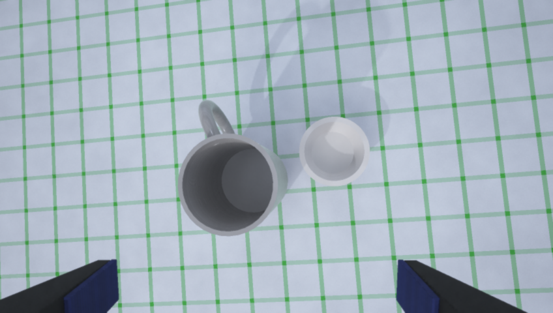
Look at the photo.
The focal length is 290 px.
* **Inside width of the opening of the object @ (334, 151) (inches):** 2.0 inches
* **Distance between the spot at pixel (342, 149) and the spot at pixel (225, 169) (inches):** 4.3 inches
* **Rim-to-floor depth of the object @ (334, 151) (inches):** 0.6 inches
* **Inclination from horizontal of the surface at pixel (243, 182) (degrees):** 0 degrees
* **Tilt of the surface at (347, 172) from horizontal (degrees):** 68 degrees
